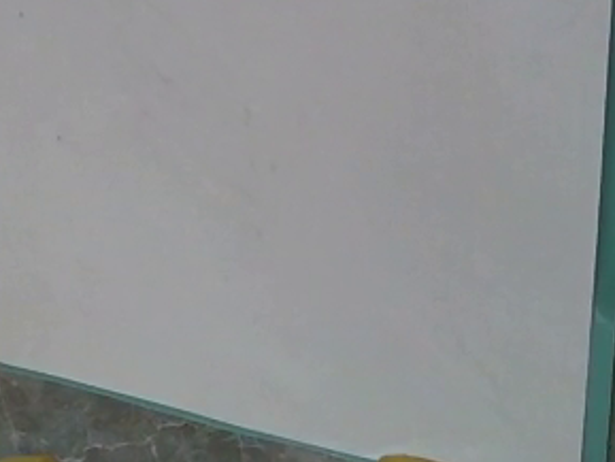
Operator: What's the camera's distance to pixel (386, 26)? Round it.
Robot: 20 centimeters.
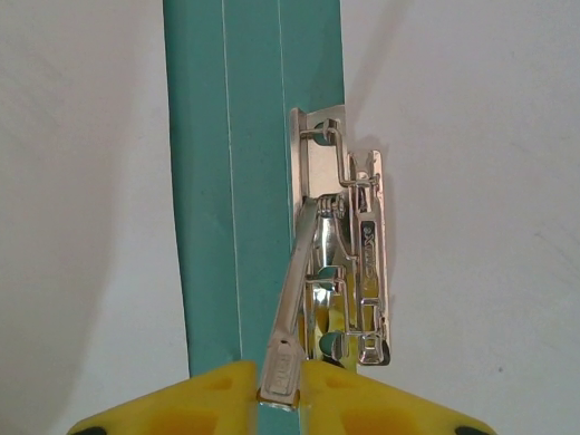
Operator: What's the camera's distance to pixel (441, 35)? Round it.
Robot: 14 centimeters.
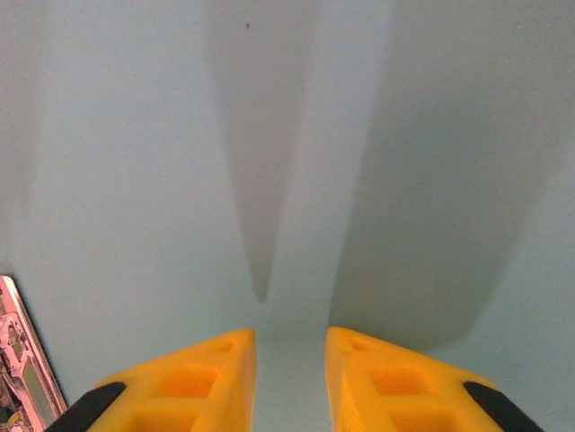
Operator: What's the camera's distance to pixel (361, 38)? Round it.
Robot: 8 centimeters.
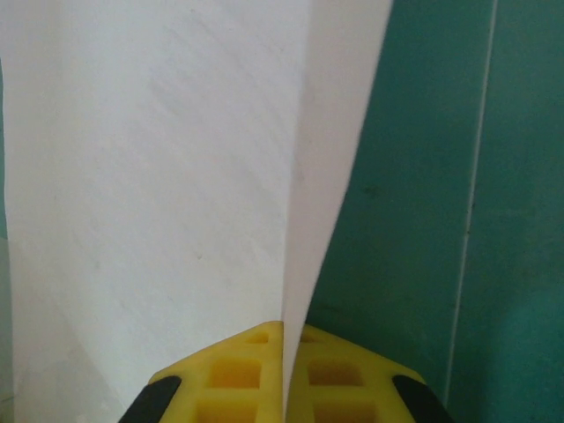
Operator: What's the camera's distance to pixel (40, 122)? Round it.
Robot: 15 centimeters.
